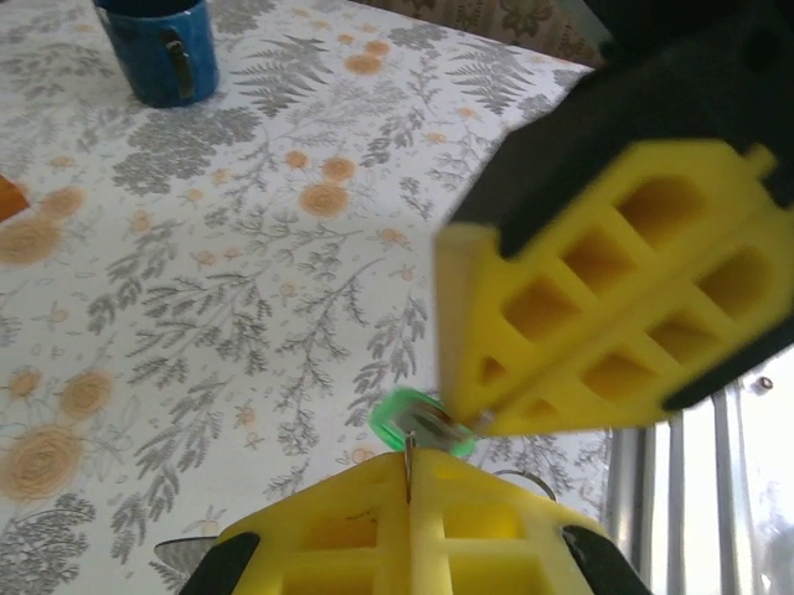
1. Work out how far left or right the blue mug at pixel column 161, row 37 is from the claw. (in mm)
199 millimetres left to line up with the blue mug at pixel column 161, row 37.
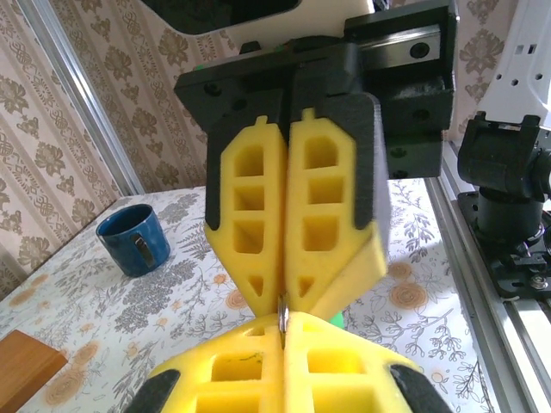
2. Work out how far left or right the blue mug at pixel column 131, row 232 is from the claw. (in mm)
215 millimetres left to line up with the blue mug at pixel column 131, row 232.
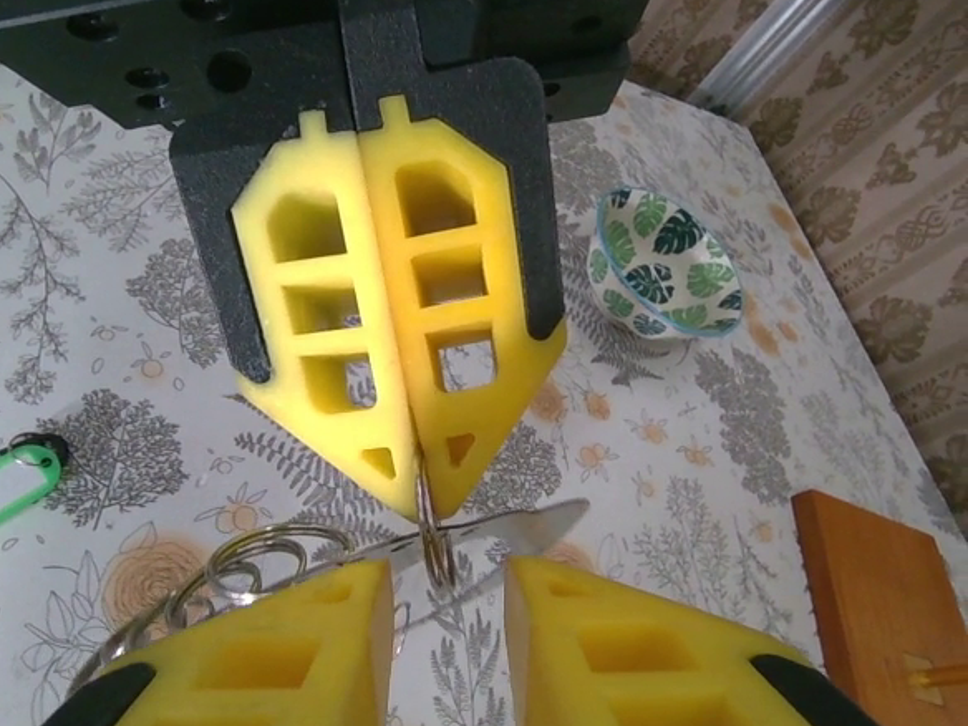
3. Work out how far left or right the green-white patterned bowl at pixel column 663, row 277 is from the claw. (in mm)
167 millimetres right to line up with the green-white patterned bowl at pixel column 663, row 277.
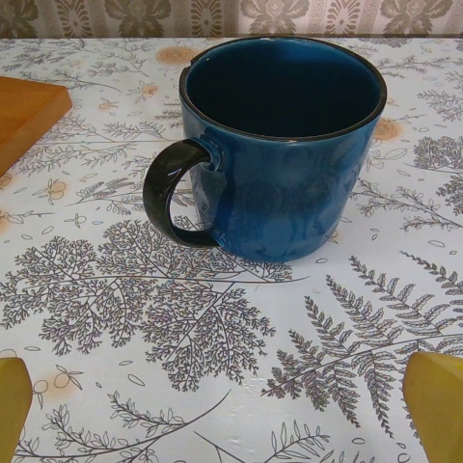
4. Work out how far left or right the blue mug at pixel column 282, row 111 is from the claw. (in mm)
38 millimetres right to line up with the blue mug at pixel column 282, row 111.
